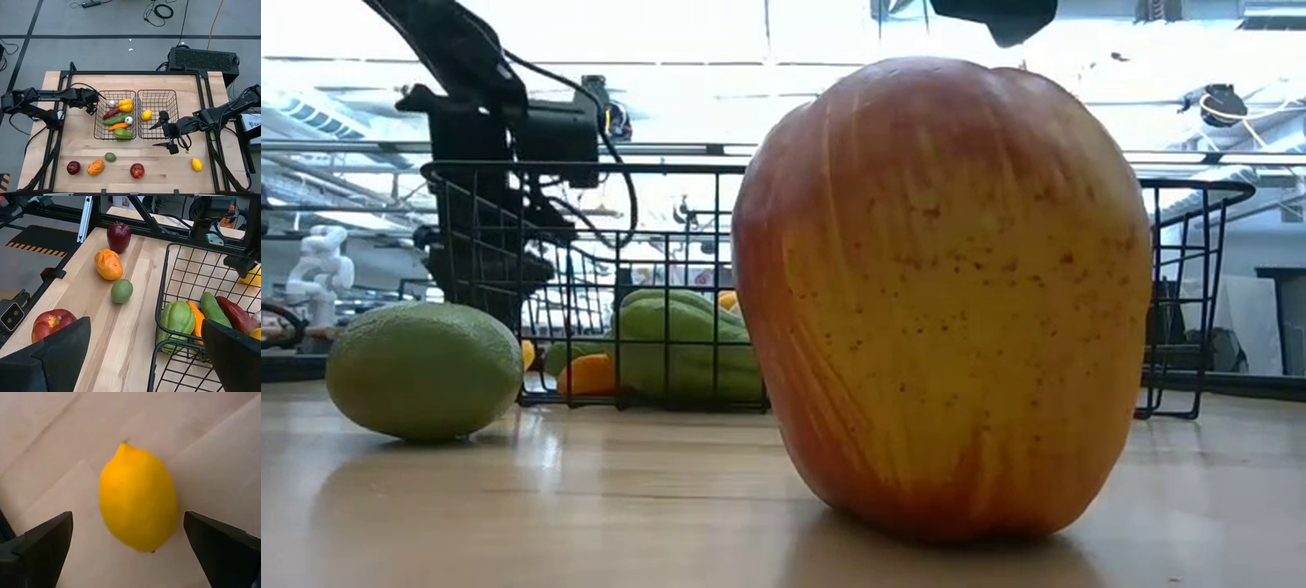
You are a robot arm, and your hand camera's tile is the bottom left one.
How do I reposition the tool tip sideways and up or down so it's aimed at the lemon at (138, 498)?
Answer: 3 mm right and 20 mm up
